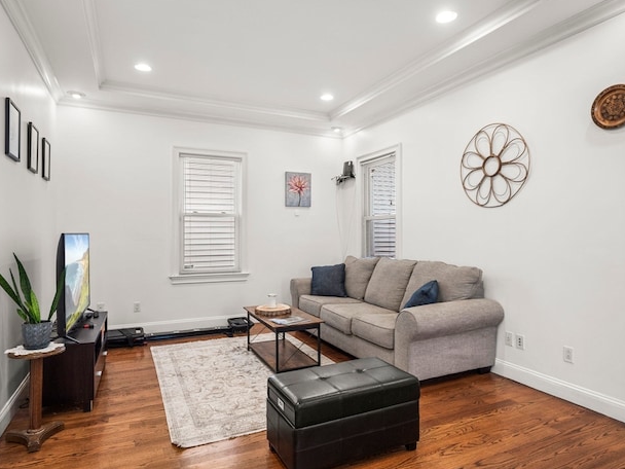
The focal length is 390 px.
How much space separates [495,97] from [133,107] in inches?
155

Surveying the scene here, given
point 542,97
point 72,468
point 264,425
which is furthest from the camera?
point 542,97

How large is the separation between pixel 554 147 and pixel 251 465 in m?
3.01

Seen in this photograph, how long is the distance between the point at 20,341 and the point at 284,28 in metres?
3.07

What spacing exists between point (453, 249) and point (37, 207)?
384cm

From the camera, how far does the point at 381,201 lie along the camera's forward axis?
17.2 ft

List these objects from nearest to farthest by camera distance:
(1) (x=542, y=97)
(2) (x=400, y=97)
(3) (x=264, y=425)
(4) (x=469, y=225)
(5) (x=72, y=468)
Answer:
(5) (x=72, y=468) → (3) (x=264, y=425) → (1) (x=542, y=97) → (4) (x=469, y=225) → (2) (x=400, y=97)

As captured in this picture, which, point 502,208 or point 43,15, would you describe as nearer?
point 43,15

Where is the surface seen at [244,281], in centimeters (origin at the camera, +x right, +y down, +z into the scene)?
(-91, 63, 523)

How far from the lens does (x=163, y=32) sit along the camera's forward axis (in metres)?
3.19

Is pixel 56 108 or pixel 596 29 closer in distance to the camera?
pixel 596 29

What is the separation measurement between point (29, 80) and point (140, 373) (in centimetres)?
258

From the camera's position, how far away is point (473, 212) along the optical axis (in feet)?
12.1

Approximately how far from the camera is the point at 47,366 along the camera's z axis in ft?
8.61

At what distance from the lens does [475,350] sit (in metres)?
3.26

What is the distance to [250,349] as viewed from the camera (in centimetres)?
407

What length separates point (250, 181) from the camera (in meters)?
5.28

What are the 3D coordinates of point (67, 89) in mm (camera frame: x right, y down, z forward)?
(-2562, -1508, 4132)

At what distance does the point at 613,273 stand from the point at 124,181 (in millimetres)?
4770

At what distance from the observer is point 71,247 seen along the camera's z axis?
117 inches

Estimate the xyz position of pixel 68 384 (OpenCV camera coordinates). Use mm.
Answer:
(-1652, 1013, 2650)

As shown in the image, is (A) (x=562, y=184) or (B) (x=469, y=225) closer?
(A) (x=562, y=184)

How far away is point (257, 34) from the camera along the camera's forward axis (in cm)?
322
